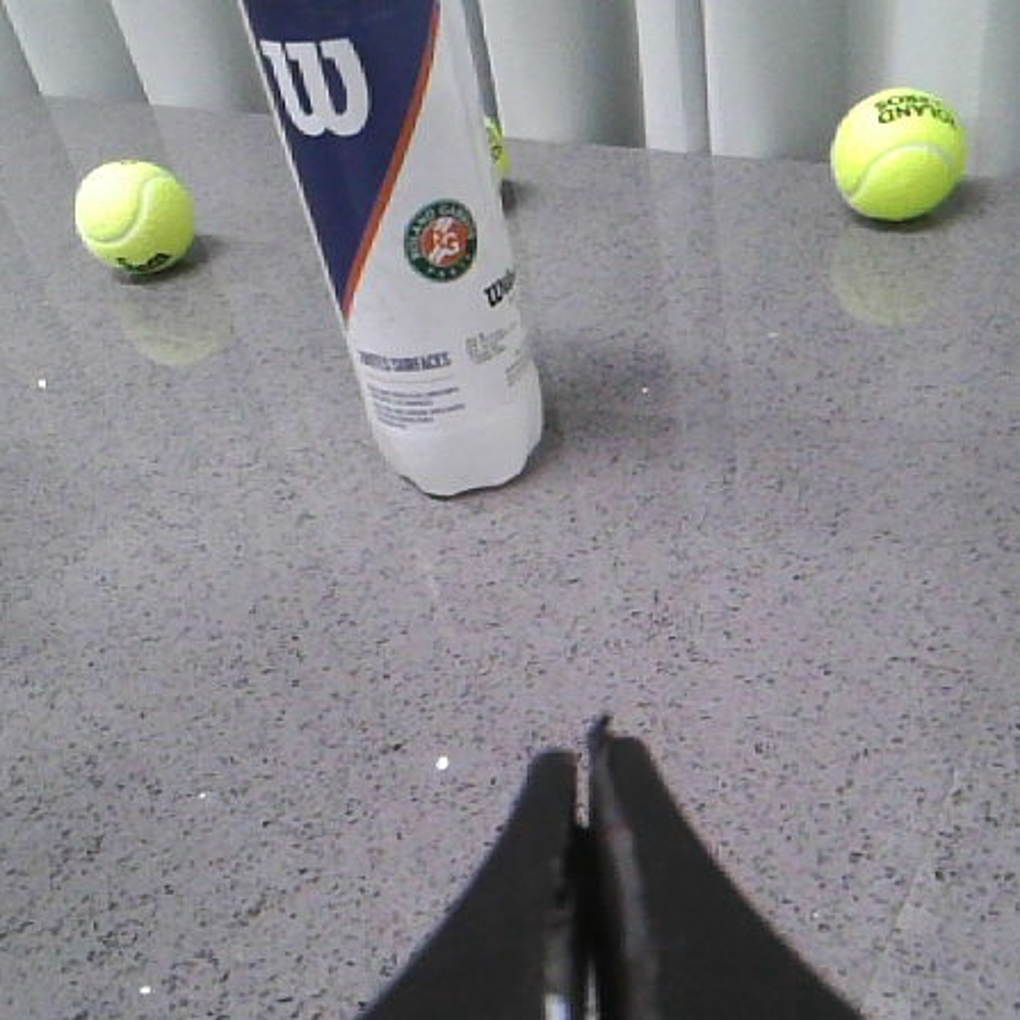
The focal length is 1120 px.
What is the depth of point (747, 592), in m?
0.406
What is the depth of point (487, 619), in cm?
41.4
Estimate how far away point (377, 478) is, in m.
0.495
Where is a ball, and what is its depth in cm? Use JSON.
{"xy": [900, 147], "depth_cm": 57.5}
